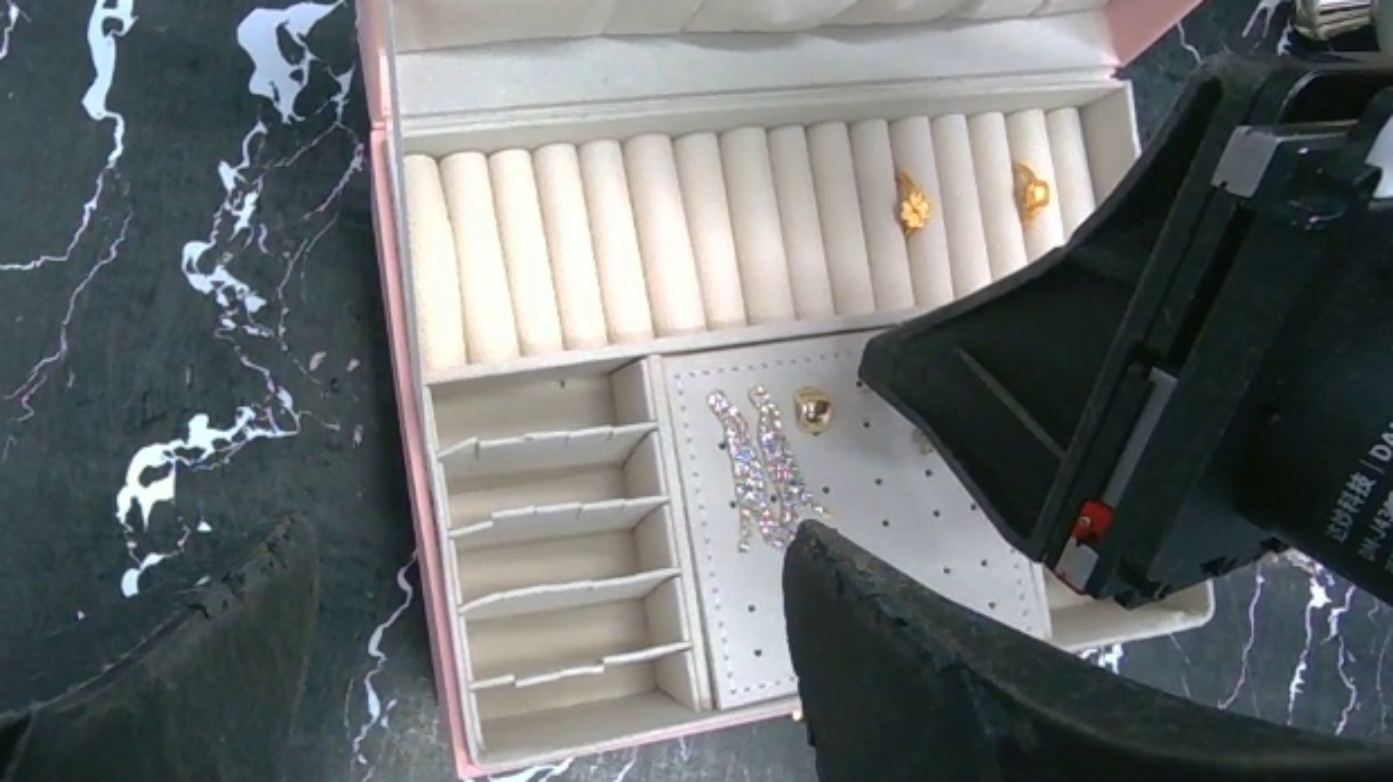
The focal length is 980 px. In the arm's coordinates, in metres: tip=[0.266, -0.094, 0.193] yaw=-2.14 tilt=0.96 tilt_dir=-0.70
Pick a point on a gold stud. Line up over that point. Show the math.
Gold stud: pixel (812, 410)
Where the gripper would land: (475, 521)
Offset right in the image: about 0.094 m
Offset up in the image: about 0.032 m
Image right, in the arm's axes = (cos(yaw), sin(yaw)) = (cos(-2.14), sin(-2.14)) = (-0.539, -0.842)
Image up, in the arm's axes = (-sin(yaw), cos(yaw)) = (0.842, -0.539)
Move = offset right * image right + offset up * image up = 0.094 * (-0.539, -0.842) + 0.032 * (0.842, -0.539) = (-0.024, -0.096) m
Goal = tip + move = (0.266, -0.094) + (-0.024, -0.096) = (0.242, -0.190) m
Length of the move = sqrt((-0.024)^2 + (-0.096)^2) = 0.099 m
Lined up already (within 0.02 m)? 0.099 >= 0.02, so no
